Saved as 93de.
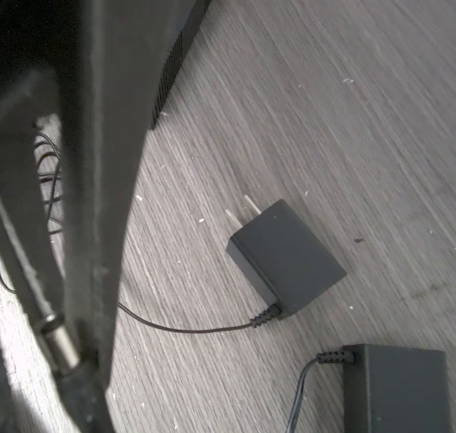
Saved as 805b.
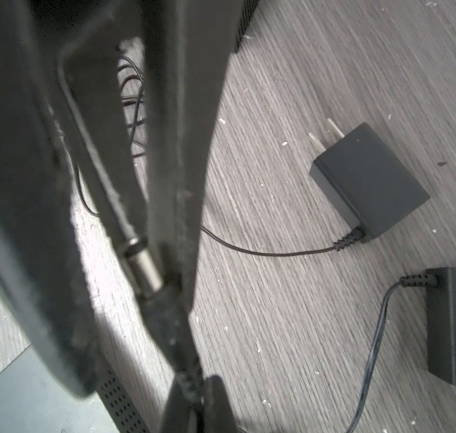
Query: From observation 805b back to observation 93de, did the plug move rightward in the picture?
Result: no
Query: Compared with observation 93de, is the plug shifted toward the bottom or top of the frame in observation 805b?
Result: top
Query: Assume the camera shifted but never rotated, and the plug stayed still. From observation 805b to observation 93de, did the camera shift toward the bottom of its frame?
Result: no
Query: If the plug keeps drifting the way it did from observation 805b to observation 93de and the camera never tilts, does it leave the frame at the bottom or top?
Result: bottom
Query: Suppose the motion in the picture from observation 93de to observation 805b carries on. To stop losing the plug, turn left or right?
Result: right
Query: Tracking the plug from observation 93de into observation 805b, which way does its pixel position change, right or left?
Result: right
